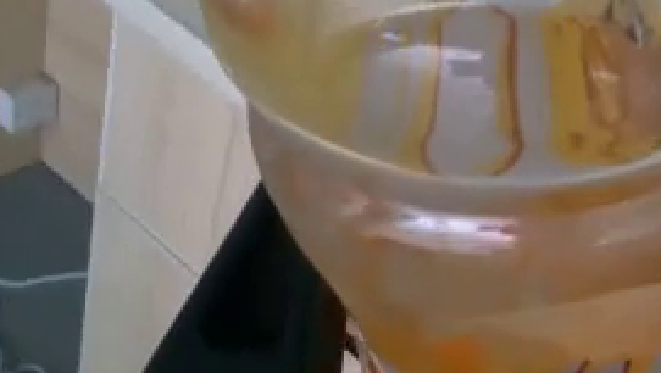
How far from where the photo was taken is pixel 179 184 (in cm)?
47.2

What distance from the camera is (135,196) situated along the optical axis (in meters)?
0.515

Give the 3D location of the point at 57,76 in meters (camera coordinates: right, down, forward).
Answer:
(-0.472, -0.196, 1.507)

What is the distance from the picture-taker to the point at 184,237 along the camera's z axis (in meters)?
0.495

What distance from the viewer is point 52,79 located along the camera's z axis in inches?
59.34

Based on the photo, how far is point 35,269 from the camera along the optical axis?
4.832ft

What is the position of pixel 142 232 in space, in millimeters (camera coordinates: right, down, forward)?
(-113, 28, 529)

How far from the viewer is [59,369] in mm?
1350

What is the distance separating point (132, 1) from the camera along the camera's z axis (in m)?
0.431

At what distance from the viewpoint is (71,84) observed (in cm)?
151.7

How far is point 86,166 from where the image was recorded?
1.583 m

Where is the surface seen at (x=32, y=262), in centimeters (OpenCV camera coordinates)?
(-49.6, 12.6, 148.5)
